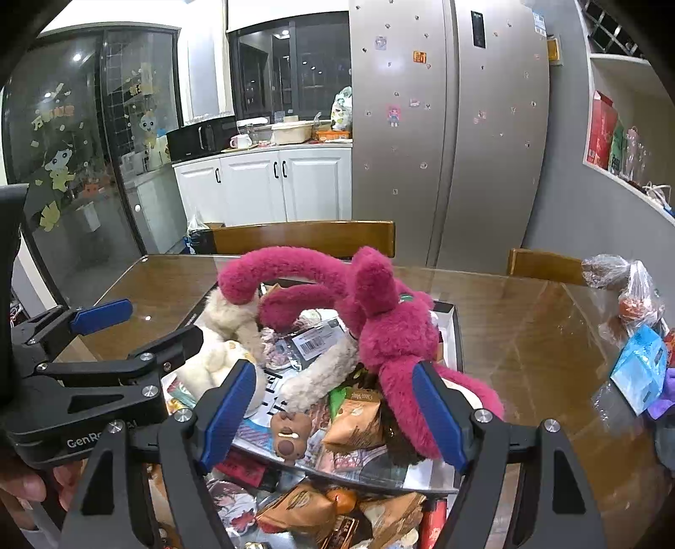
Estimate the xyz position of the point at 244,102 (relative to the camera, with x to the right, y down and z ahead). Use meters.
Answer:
(-0.710, -1.512, 1.585)

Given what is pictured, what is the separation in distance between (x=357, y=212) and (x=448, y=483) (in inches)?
45.55

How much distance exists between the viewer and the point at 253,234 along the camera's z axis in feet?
1.761

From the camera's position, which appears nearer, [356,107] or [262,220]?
[356,107]

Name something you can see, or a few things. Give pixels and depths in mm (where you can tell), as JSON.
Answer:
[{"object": "orange snack packet", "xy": [359, 422], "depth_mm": 171}, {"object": "barcode label", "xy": [316, 341], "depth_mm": 271}, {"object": "blue carton", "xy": [641, 372]}]

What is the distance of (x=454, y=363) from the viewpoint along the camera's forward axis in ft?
0.782

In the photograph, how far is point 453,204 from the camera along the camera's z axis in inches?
41.01

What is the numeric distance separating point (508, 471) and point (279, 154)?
1.685 metres

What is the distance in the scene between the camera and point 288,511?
0.413 feet

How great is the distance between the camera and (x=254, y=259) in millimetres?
231

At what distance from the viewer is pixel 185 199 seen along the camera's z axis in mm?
1684

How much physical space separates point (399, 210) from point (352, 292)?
1067 mm

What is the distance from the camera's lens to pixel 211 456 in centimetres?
6.1

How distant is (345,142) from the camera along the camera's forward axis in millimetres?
1352

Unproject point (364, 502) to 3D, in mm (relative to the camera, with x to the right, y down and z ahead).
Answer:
(25, 166, 153)

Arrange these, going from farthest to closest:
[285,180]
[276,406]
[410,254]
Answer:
[285,180]
[410,254]
[276,406]

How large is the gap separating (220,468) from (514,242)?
56.45 inches
